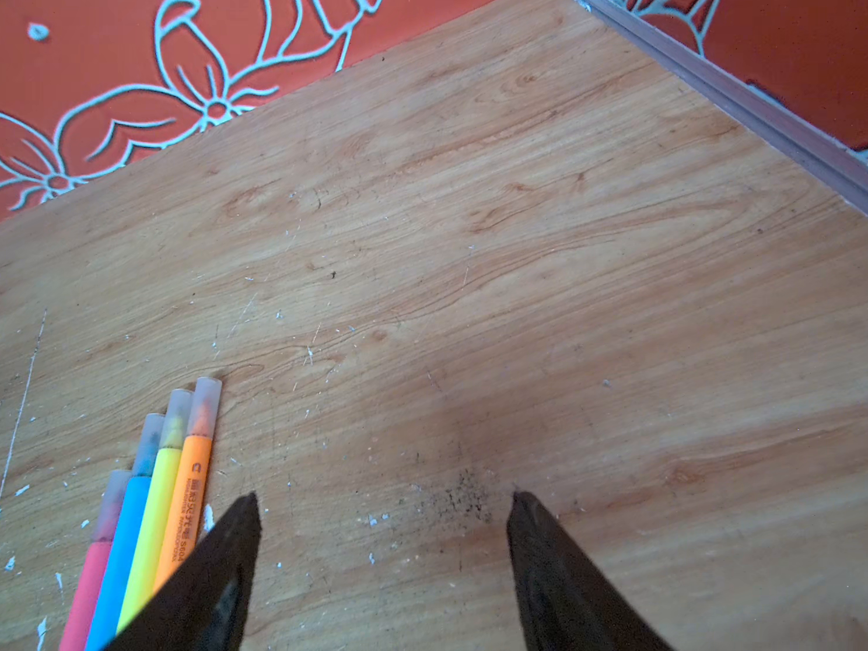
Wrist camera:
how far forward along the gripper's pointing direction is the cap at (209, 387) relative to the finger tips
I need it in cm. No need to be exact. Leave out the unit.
14
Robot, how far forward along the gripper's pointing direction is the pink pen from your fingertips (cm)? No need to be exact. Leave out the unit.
4
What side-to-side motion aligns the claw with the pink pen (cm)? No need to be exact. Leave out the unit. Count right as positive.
-15
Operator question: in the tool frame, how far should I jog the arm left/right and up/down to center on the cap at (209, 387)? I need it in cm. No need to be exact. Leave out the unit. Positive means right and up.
-11, -8
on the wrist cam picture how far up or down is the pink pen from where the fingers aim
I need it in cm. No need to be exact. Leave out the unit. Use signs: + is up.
-14
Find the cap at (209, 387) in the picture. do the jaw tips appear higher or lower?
lower
